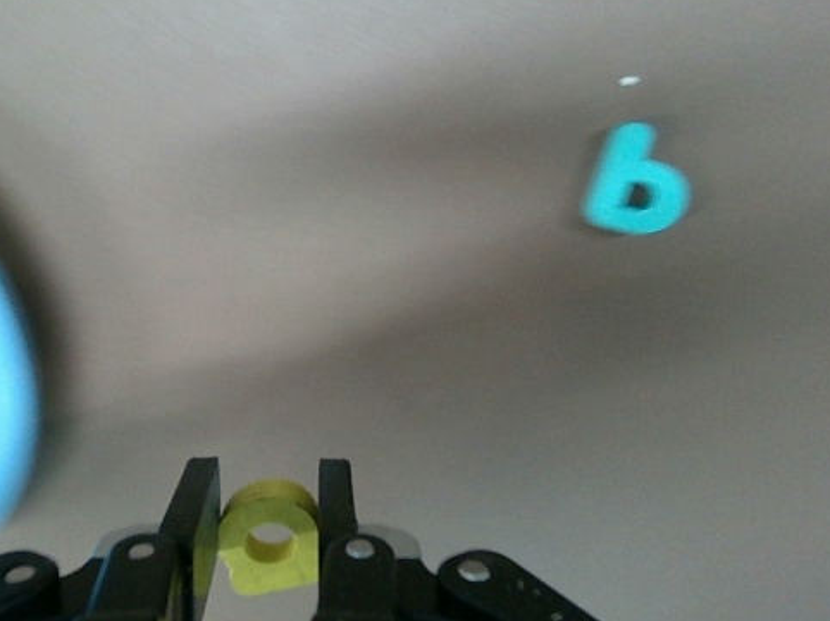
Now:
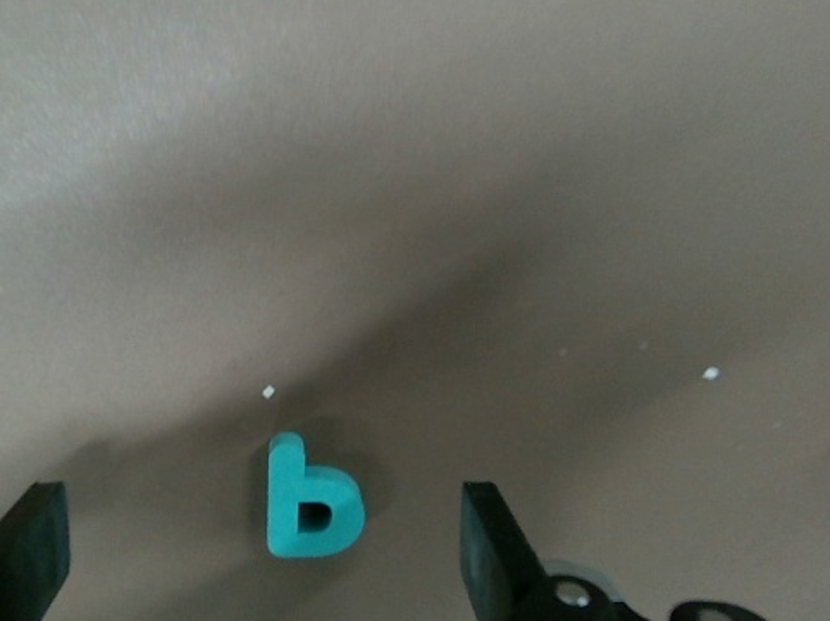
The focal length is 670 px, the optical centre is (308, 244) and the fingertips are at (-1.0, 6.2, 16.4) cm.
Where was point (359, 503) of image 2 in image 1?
[682, 188]
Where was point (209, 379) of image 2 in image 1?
[569, 67]
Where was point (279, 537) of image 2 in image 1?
[605, 206]
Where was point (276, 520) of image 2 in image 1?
[607, 190]
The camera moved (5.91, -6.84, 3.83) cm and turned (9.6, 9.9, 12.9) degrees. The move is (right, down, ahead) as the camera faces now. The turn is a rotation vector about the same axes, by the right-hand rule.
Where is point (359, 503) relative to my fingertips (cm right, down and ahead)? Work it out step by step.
In image 1: (682, 188)
Lens distortion: small
Corrected for the turn = (682, 188) rotated by (-9.6, -9.9, -12.9) degrees = (533, 237)
Disparity in y = 237 − 503 = -266 px
Pixels from centre = 237 − 244 = -7 px
Depth = (focal length × move down − pixels from centre × move ahead) ÷ disparity = (670 × (-6.84) − (-7) × 3.83) ÷ (-266) = (-4582.8 − (-26.81)) ÷ (-266) = -4555.99 ÷ (-266) = 17.1 cm
Right of the camera = (x − centre x) × depth ÷ focal length = (359 − 308) × 17.1 ÷ 670 = 1.3 cm
Down from the camera = (y − centre y) × depth ÷ focal length = (503 − 244) × 17.1 ÷ 670 = 6.6 cm
Offset = (right, down, depth) − fingertips = (1.3, 6.6, 17.1) − (-1.0, 6.2, 16.4) = (2.3, 0.4, 0.7) cm
Would closing now pinch that exact spot? maybe
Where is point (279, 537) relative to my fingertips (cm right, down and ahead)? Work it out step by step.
In image 1: (605, 206)
Lens distortion: small
Corrected for the turn = (605, 206) rotated by (-9.6, -9.9, -12.9) degrees = (473, 268)
Disparity in y = 268 − 537 = -269 px
Pixels from centre = 268 − 244 = 24 px
Depth = (focal length × move down − pixels from centre × move ahead) ÷ disparity = (670 × (-6.84) − 24 × 3.83) ÷ (-269) = (-4582.8 − 91.92) ÷ (-269) = -4674.72 ÷ (-269) = 17.4 cm
Right of the camera = (x − centre x) × depth ÷ focal length = (279 − 308) × 17.4 ÷ 670 = -0.8 cm
Down from the camera = (y − centre y) × depth ÷ focal length = (537 − 244) × 17.4 ÷ 670 = 7.6 cm
Offset = (right, down, depth) − fingertips = (-0.8, 7.6, 17.4) − (-1.0, 6.2, 16.4) = (0.2, 1.4, 1.0) cm
Would closing now pinch that exact spot? maybe
